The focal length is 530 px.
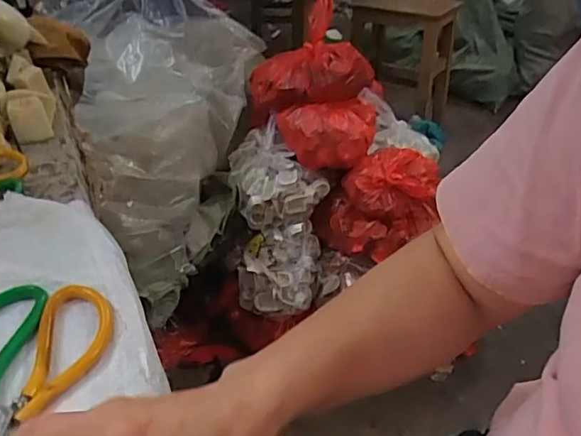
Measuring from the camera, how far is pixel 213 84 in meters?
1.208

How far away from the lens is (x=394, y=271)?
0.351 meters

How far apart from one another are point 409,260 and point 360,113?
901mm

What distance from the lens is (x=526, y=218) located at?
0.971ft

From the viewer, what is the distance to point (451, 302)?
0.349 m

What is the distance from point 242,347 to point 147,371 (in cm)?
96.5

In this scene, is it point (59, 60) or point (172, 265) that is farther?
point (172, 265)

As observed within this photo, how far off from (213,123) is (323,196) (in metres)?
0.291

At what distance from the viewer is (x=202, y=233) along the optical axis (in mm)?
1201

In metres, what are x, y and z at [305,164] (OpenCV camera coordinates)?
(0.033, -0.118, 1.178)

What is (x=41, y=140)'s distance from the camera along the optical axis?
0.599 metres

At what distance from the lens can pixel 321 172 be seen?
1194 millimetres

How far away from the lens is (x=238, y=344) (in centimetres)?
128.9

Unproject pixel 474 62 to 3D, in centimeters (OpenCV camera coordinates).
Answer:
(89.5, -75.6, 262.4)

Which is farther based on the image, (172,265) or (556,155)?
(172,265)

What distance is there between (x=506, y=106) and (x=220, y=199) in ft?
5.778

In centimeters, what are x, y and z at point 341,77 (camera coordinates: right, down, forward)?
(11.2, -31.0, 117.5)

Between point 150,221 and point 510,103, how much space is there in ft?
6.589

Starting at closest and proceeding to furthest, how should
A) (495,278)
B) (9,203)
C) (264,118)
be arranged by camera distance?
(495,278) → (9,203) → (264,118)

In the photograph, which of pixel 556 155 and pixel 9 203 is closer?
pixel 556 155

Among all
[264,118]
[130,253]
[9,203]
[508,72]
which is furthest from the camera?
[508,72]

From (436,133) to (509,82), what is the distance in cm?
120.8

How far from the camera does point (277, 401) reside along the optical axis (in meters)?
0.282
